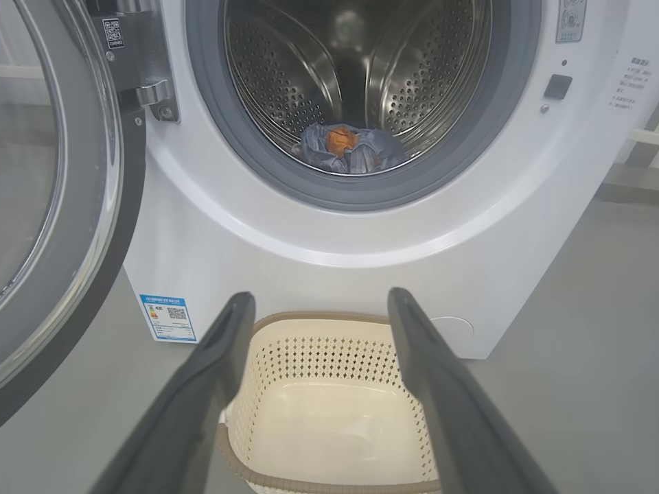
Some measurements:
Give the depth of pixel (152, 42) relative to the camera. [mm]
Around 269 mm.
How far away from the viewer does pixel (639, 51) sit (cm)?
Around 26.9 cm.
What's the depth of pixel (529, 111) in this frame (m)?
Around 0.318 m.
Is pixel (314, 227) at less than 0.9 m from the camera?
Yep.
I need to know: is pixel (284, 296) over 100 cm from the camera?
Nope.
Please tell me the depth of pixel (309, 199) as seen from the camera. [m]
Around 0.381 m.
